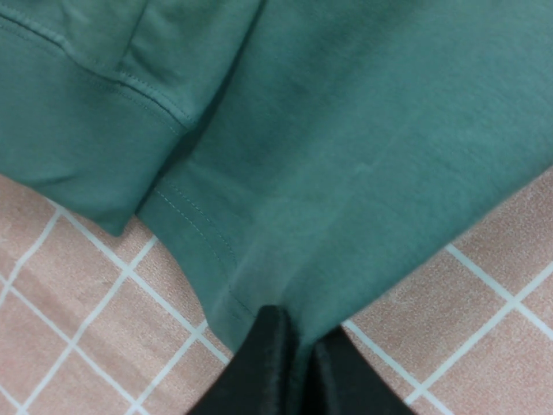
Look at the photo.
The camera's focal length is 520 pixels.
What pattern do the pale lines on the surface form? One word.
Grid
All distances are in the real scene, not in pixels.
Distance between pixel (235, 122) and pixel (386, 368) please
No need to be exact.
11 centimetres
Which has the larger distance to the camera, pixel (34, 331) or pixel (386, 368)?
Pixel (34, 331)
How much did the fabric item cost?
The photo doesn't show what it cost, so I can't tell.
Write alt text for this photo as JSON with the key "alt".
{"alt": "Green stitched fabric with dark gripper fingers at the bottom edge"}
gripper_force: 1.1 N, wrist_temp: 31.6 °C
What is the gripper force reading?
The gripper force reading is 1.1 N.
